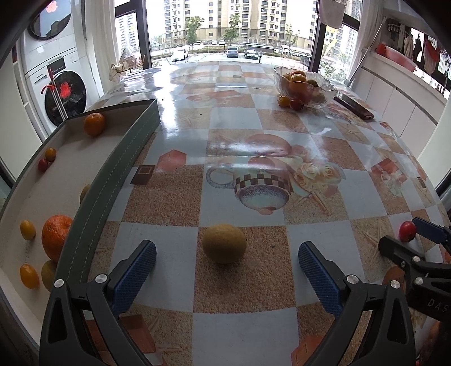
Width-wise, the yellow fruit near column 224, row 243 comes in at three centimetres.
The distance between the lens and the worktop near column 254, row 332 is eight centimetres.
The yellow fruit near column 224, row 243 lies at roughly ten centimetres from the camera.
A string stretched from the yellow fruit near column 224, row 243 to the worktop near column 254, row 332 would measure six centimetres.
